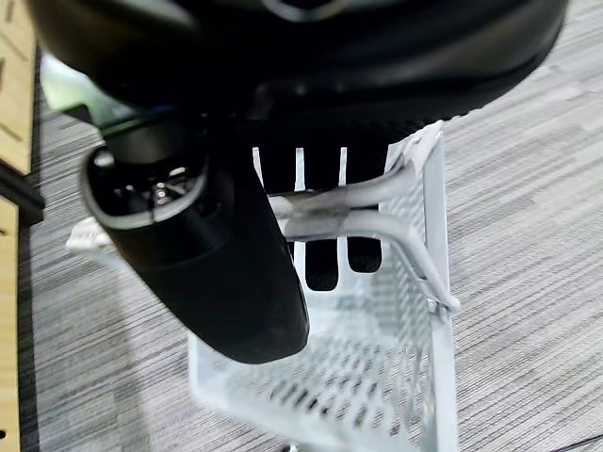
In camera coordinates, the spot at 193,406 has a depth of 0.575 metres.
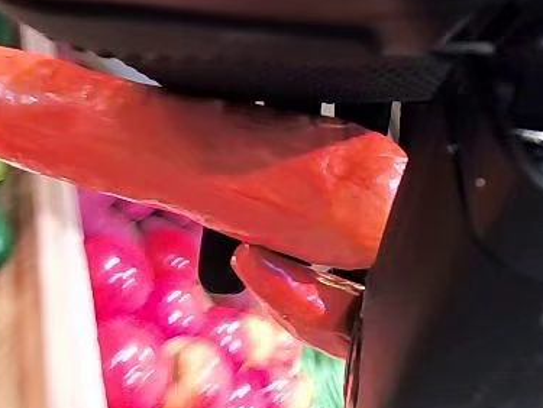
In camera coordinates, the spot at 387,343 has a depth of 0.078 metres.
